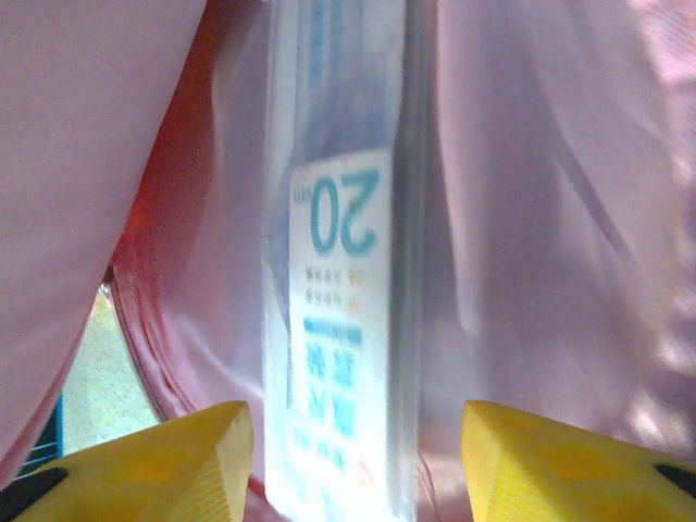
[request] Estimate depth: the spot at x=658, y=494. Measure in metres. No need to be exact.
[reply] 0.06 m.
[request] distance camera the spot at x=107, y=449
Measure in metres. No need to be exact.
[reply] 0.07 m.
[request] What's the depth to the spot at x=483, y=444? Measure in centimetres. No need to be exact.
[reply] 8 cm.
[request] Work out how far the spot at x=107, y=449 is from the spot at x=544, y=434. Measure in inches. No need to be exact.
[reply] 3 in.
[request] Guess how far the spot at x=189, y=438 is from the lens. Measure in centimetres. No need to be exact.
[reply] 7 cm.
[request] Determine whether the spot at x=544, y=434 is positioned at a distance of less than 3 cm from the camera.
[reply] No.
